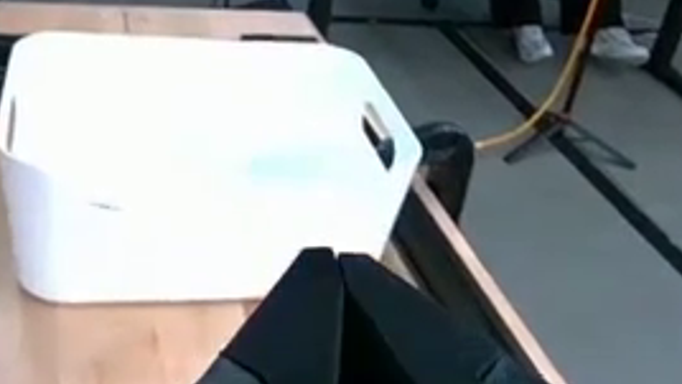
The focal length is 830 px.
From the camera's point of view, how much farther is the spot at <49, 133> than the spot at <245, 197>?
(a) 8.2cm
(b) 4.8cm
(a) 8.2cm
From the camera's point of view, how much farther is the spot at <606, 354> than the spot at <309, 230>?
(a) 241.0cm
(b) 412.3cm
(c) 140.9cm
(d) 705.4cm
(c) 140.9cm
From the camera's point of view, how much farther is the spot at <566, 44> than the spot at <159, 153>?
(a) 1112.7cm
(b) 553.4cm
(c) 2237.3cm
(d) 275.2cm
(d) 275.2cm
What depth does the camera see the spot at <90, 230> at?
(a) 25.3cm
(b) 35.5cm
(b) 35.5cm
What's the distance between the spot at <49, 133> and the spot at <566, 44>?
(a) 158.5cm
(b) 301.8cm
(b) 301.8cm
How far is the spot at <309, 230> to the spot at <245, 197>?
(a) 3.8cm
(b) 1.1cm
(c) 2.1cm
(d) 6.8cm
(a) 3.8cm
